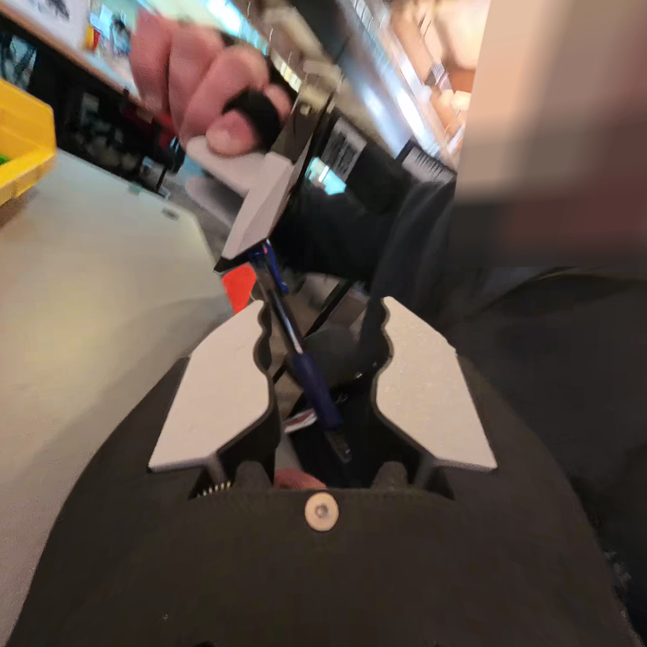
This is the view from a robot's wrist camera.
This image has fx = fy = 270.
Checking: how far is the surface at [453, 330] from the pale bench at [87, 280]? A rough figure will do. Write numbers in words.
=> Forty-two centimetres
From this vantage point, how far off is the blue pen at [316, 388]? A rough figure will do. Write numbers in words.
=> Thirteen centimetres
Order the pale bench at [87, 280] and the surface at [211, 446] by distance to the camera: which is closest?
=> The surface at [211, 446]
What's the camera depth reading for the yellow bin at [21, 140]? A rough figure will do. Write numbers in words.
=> Thirty-seven centimetres
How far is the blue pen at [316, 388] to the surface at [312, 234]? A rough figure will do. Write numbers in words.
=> Thirty-five centimetres
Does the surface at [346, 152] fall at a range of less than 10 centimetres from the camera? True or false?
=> False
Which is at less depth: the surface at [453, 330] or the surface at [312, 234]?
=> The surface at [453, 330]
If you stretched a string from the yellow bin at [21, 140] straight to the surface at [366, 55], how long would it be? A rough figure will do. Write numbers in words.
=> Four hundred seventy-seven centimetres
